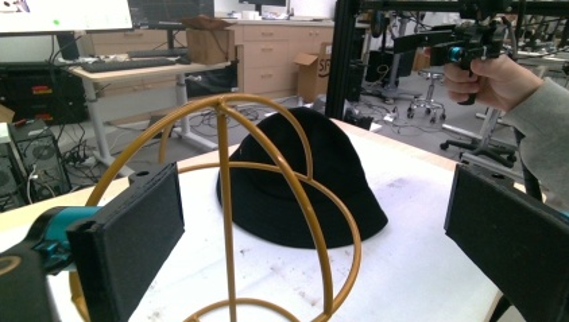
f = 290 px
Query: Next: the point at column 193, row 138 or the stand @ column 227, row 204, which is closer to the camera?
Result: The stand @ column 227, row 204.
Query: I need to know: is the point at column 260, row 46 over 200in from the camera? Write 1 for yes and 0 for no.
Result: 0
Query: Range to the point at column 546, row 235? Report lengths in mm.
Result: 63mm.
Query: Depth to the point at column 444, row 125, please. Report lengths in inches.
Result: 104.8in.
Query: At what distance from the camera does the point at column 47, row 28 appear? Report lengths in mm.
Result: 1362mm.
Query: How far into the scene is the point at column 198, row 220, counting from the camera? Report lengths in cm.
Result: 46.1cm.
